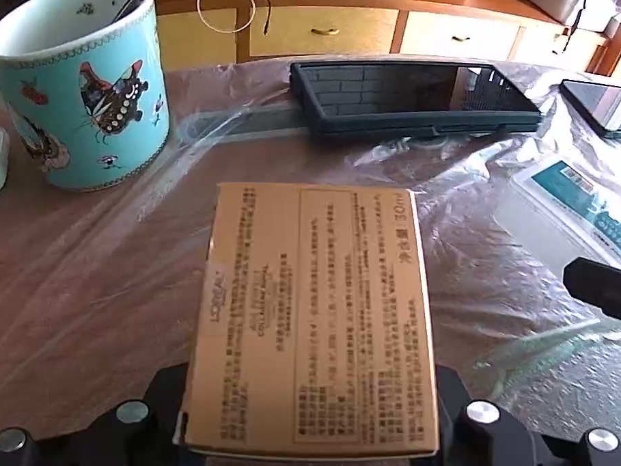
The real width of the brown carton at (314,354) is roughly 0.04m.
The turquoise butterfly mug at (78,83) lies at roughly 0.14m from the camera.
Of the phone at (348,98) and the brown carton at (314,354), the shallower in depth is the brown carton.
